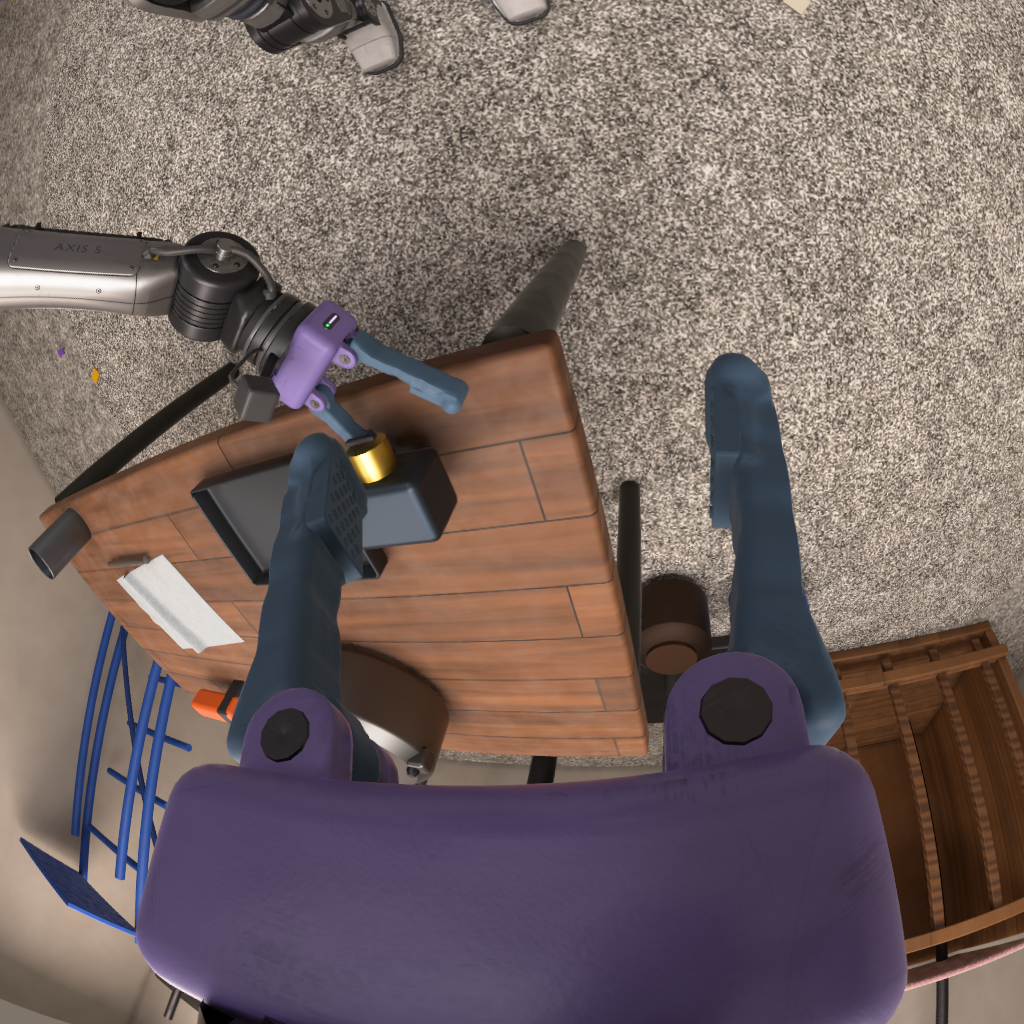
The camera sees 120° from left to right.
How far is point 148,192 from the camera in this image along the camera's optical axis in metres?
0.985

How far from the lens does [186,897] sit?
3.5 centimetres

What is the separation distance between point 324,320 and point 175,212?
4.435ft

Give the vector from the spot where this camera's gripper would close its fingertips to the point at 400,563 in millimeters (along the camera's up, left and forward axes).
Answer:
(-81, 130, 416)

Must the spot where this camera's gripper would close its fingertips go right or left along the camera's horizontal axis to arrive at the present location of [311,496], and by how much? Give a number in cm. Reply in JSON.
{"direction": "left", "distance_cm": 5.2}

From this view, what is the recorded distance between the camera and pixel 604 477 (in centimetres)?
134.5

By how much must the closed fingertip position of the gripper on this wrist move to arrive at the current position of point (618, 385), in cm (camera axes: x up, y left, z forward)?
(29.1, -26.2, 103.7)

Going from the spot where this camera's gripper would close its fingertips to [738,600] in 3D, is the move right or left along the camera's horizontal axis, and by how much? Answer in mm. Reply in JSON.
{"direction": "right", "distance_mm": 33}

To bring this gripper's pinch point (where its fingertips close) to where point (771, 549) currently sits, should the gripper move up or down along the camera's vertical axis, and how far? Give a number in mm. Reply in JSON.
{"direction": "down", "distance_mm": 29}

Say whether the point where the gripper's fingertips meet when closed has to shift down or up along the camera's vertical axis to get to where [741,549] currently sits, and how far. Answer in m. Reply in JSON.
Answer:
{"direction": "down", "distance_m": 0.029}

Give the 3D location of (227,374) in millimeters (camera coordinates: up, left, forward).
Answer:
(424, 877, 1297)

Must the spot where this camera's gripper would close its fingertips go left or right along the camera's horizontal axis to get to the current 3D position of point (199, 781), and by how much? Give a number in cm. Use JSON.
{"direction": "left", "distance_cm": 4.3}

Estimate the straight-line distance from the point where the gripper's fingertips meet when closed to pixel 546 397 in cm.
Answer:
26.8

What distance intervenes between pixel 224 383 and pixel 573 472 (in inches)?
51.97

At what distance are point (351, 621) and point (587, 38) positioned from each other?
3.924 ft

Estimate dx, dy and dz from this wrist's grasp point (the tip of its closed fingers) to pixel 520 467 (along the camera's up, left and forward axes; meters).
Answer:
(0.017, -0.005, 0.304)

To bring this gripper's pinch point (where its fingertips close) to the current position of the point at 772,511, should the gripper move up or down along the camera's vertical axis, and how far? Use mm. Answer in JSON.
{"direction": "down", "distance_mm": 22}

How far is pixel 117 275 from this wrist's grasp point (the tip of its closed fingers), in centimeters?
32.9

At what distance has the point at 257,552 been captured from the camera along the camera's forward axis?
1.937ft

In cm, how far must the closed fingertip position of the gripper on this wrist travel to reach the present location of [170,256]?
32.9
